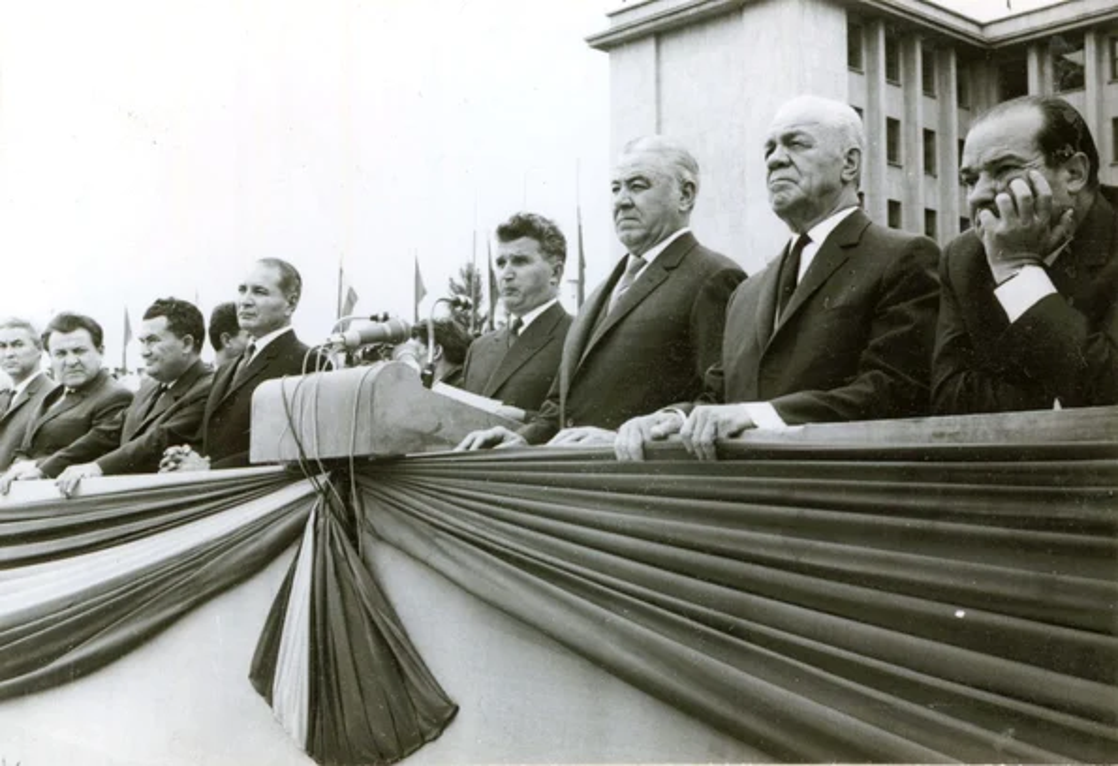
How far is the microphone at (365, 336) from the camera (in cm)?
430.1
